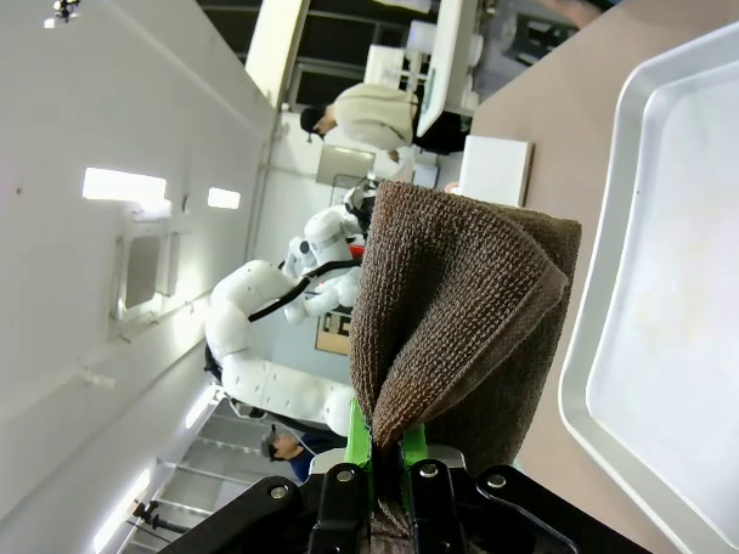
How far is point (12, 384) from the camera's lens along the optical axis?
161.8cm

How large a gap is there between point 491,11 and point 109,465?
15.138ft

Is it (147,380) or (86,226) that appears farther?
(147,380)

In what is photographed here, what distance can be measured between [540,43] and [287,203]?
375.1 cm

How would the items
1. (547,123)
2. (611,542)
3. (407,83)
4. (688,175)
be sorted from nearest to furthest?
(611,542) → (688,175) → (547,123) → (407,83)

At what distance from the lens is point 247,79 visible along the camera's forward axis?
14.378 feet

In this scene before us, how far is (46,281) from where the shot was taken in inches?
73.49

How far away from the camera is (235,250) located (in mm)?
5146

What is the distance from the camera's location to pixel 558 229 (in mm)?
123

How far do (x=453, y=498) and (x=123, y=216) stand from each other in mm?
3008

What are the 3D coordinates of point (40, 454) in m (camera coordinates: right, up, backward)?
(-1.823, -0.967, -1.825)

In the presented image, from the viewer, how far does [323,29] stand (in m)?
5.070

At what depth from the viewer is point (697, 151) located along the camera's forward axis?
10.99 inches

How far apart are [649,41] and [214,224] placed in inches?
173.52

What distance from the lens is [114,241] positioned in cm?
251.6

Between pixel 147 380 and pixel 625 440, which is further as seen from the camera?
pixel 147 380

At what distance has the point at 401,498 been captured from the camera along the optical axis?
10.7cm

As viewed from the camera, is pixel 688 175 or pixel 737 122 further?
pixel 688 175

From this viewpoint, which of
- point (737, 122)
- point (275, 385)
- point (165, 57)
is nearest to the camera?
point (737, 122)

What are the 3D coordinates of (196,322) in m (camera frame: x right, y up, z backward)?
(-1.747, -0.452, -4.235)

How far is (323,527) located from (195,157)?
390.1 cm

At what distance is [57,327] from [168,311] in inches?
60.77

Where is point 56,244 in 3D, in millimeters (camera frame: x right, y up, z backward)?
(-1631, 181, -1909)
